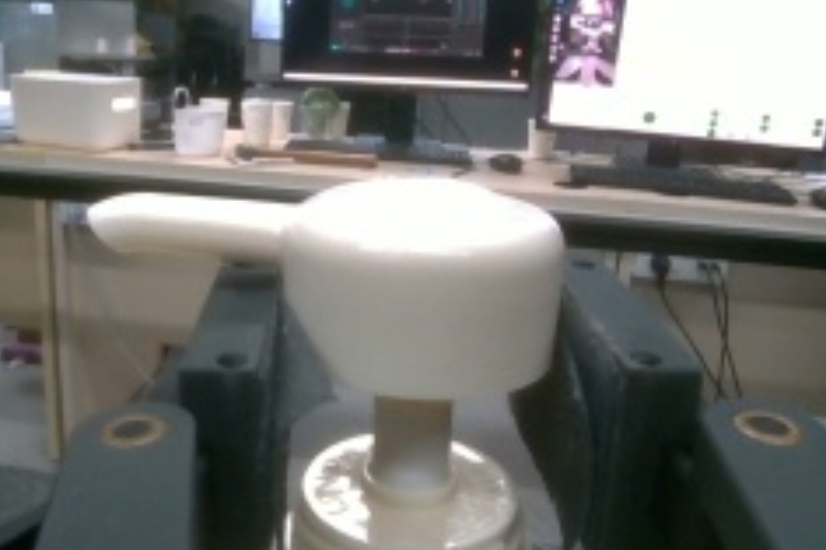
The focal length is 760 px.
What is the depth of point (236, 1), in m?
4.627
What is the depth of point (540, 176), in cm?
161.6
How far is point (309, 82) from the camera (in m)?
1.855
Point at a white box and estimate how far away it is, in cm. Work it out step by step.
Position in the image: (75, 106)
Edge pixels: (10, 106), (139, 115)
Apparent size = √((139 - 10)² + (115 - 106)²) = 129 px
Physical size ≈ 27.2 cm
Depth = focal length × physical size / apparent size = 760 × 27.2 / 129 = 160.2 cm
